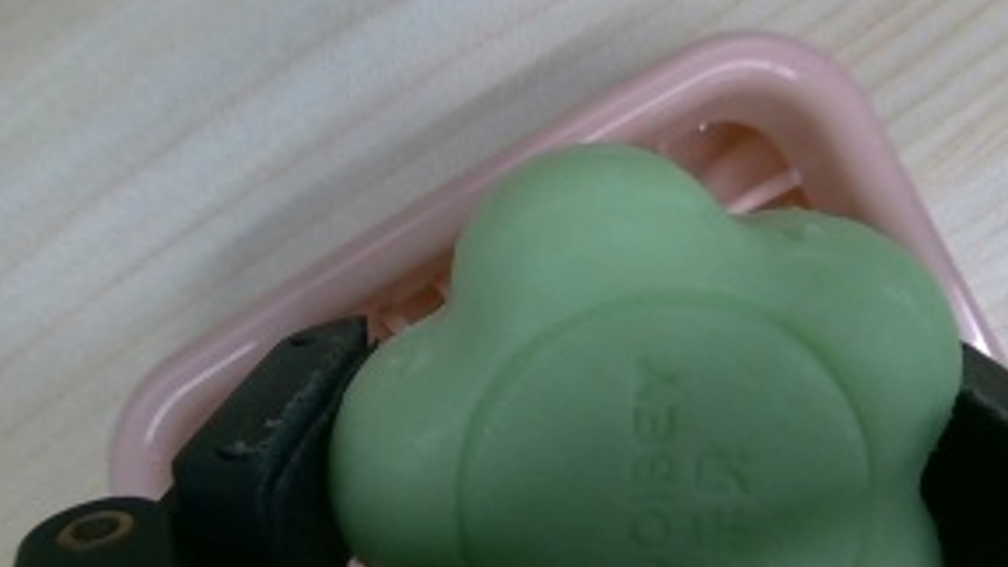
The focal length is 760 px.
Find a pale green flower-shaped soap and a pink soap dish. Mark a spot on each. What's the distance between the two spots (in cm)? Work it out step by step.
Pale green flower-shaped soap: pixel (635, 439), depth ≈ 6.9 cm
Pink soap dish: pixel (747, 106), depth ≈ 11.4 cm
Gap across the image ≈ 4.8 cm
Depth gap = 11.4 - 6.9 = 4.5 cm
Distance = √(gap across the image² + depth gap²) = √(4.8² + 4.5²) = 6.6 cm
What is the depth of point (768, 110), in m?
0.114
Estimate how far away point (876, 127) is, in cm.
11.1
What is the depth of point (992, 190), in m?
0.143
